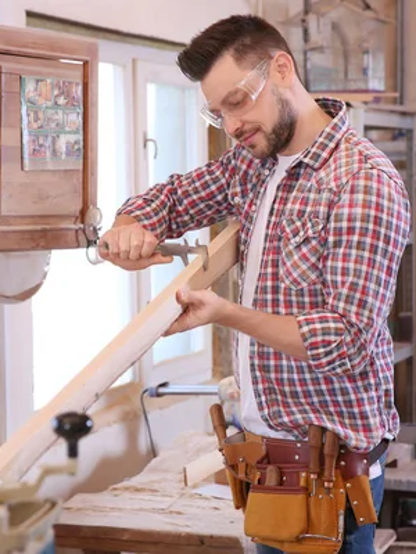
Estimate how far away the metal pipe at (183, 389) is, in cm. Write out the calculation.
Edges: (146, 390), (219, 388)
Real span ≈ 25.8 cm
Span in the image = √((219 − 146)² + (390 − 388)²) = 73 px
Focal length ≈ 1150 px
Distance from the camera = focal length × real span ÷ span in the image = 1150 × 25.8 ÷ 73 = 406.4 cm
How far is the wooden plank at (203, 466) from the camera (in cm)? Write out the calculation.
Edges: (183, 481), (223, 457)
Real span ≈ 14.6 cm
Span in the image = √((223 − 183)² + (481 − 457)²) = 47 px
Distance from the camera = focal length × real span ÷ span in the image = 1150 × 14.6 ÷ 47 = 357.2 cm
